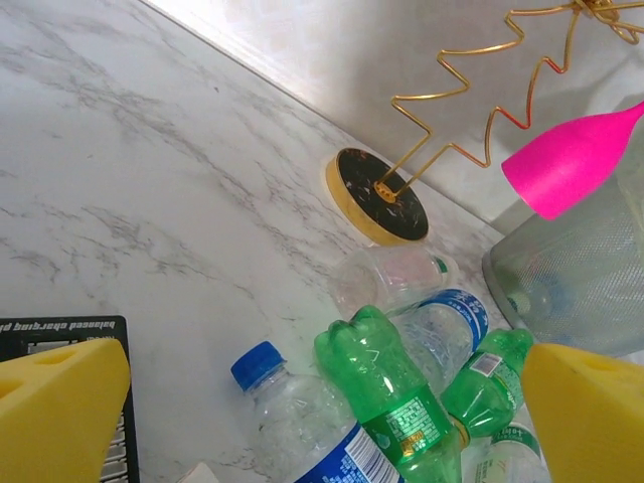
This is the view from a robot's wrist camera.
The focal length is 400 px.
Tell me the distance from the viewpoint to the spot at pixel (584,188). (Unit: cm) A rough figure will do.
approx. 38 cm
Between the spot at pixel (53,62) and the spot at pixel (309,50), which is at greater depth?
the spot at pixel (309,50)
Farther one, the spot at pixel (148,385) or the spot at pixel (220,207)?
the spot at pixel (220,207)
What's the z-distance of the spot at pixel (223,267) from the camera, in cm? A rough figure will do.
approx. 30 cm
Could you estimate how far the spot at pixel (192,245) is from the camera, in cm? A rough figure will do.
approx. 30 cm
Not the pixel distance, the real one: how far is the spot at pixel (53,62) from the spot at pixel (192,245), in cm? A rough figure will do.
approx. 20 cm
